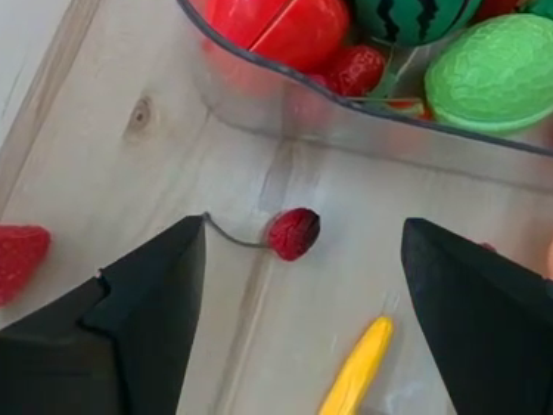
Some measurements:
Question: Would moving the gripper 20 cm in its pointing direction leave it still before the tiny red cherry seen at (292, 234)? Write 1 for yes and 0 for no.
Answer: 0

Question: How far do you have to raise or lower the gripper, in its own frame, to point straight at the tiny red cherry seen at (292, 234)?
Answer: 4.2 cm down

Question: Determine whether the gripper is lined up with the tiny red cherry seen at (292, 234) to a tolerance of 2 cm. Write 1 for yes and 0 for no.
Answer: 0

